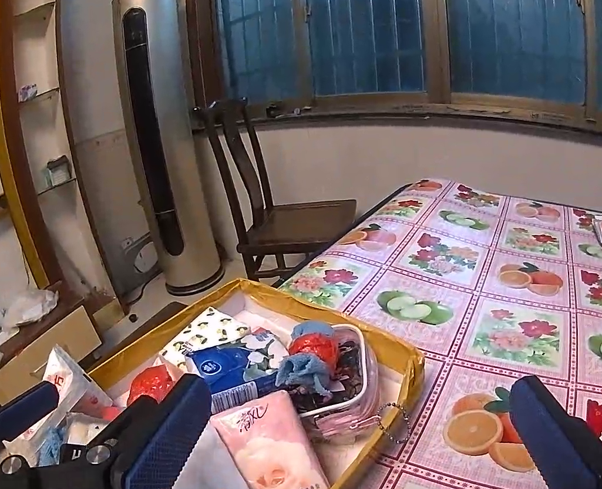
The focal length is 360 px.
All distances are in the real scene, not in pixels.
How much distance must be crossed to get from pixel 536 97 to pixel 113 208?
2192 mm

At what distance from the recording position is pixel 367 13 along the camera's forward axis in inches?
57.04

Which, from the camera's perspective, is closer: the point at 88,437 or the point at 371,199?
the point at 88,437

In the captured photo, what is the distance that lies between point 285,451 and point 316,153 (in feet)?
5.112

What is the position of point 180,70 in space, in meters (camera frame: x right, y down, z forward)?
(-0.671, -0.926, 1.698)

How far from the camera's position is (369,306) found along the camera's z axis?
0.390 m

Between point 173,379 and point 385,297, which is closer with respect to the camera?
point 173,379

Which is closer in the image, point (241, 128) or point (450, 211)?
point (450, 211)

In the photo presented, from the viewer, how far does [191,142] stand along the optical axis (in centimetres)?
184.0

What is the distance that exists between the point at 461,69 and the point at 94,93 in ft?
6.161

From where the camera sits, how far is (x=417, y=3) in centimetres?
129.2

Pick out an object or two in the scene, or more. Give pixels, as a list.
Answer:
- clear pouch (349, 385)

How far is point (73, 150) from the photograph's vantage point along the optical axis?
5.053 feet

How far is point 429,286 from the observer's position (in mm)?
414

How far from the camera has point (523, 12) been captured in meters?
1.045

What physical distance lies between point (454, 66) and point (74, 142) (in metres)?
1.924

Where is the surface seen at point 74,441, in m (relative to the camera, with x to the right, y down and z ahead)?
(-0.167, 0.131, 0.191)

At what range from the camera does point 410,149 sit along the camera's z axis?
1.386 metres
